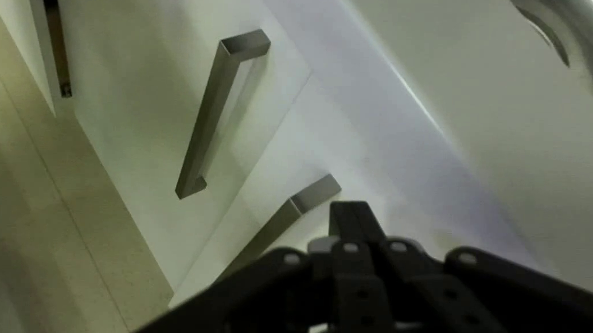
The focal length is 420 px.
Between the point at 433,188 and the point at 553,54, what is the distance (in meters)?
0.10

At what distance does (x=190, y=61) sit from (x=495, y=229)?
0.32m

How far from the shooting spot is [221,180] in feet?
1.54

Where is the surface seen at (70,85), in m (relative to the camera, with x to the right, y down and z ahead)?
(-0.483, -0.174, 0.879)

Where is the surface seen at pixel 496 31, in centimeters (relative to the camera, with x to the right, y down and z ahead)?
(9.6, -6.5, 21.2)

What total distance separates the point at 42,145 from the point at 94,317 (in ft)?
1.40

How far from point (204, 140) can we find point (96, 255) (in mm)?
685

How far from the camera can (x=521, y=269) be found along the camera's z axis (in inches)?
4.66

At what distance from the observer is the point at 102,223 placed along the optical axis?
95.0 cm

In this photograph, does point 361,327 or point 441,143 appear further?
point 441,143

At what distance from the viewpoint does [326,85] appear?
218mm

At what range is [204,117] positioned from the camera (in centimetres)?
34.4

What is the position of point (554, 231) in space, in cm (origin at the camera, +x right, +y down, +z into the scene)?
(10.0, 2.6, 17.0)

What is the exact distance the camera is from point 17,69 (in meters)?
1.03

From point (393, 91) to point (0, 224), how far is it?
974 mm

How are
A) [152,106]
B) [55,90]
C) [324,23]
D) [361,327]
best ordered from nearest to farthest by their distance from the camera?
[361,327]
[324,23]
[152,106]
[55,90]

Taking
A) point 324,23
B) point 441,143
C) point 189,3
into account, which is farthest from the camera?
point 189,3

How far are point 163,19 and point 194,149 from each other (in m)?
0.13

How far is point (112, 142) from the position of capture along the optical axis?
0.82 m

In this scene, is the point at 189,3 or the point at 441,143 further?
the point at 189,3

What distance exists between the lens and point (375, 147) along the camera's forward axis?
0.21 meters

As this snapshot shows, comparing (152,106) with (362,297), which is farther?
(152,106)

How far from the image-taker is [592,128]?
20.5cm
